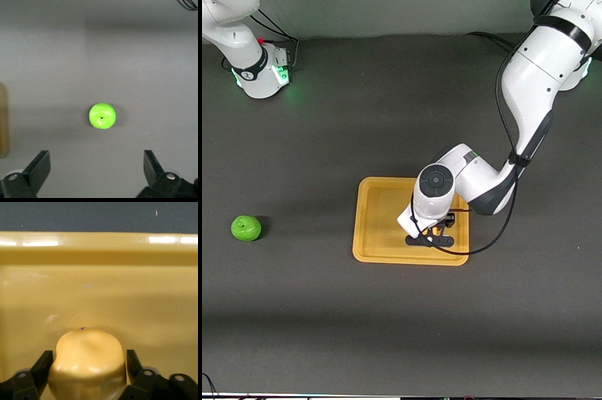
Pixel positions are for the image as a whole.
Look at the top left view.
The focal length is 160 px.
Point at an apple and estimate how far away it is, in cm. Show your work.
Position in the image: (102, 115)
Edge pixels: (88, 116), (116, 116)
Span in pixels = 116 − 88 = 28 px
Physical span ≈ 7.8 cm
Distance from the camera = focal length × physical span ÷ span in pixels = 160 × 7.8 ÷ 28 = 44.6 cm
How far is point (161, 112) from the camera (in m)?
0.514
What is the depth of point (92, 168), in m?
0.554
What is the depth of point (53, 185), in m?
0.568
